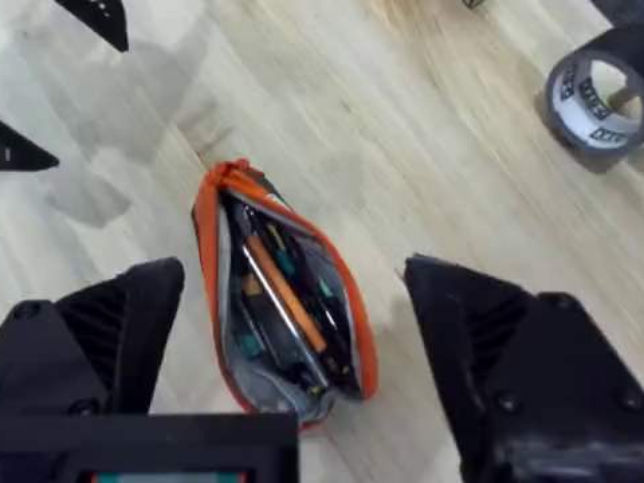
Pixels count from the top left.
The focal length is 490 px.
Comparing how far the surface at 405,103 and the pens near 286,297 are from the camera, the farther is the surface at 405,103.
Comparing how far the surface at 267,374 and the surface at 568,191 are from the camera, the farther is the surface at 568,191.
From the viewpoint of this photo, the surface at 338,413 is 43.3 cm away.
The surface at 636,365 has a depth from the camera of 44.4 cm.
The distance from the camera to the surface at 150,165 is 46.3 cm.
